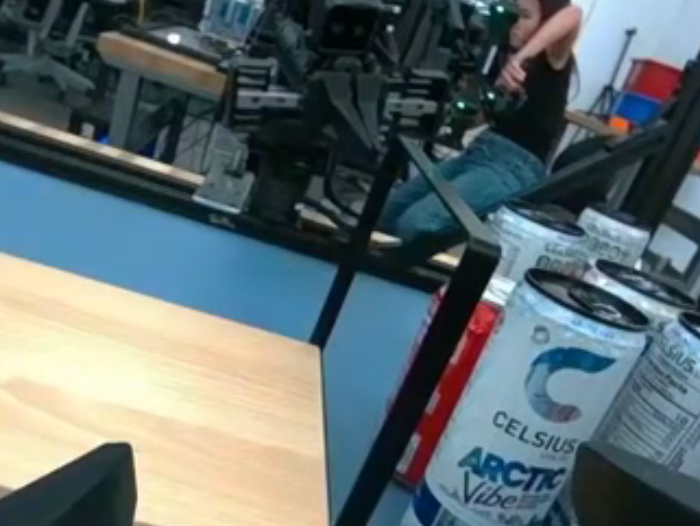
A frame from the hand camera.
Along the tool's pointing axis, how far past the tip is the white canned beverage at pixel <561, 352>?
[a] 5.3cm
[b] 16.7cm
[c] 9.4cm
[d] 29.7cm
b
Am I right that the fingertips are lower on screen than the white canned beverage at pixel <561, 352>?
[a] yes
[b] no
a
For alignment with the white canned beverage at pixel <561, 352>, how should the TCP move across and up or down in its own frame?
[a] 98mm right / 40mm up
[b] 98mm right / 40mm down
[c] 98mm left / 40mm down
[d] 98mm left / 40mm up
b
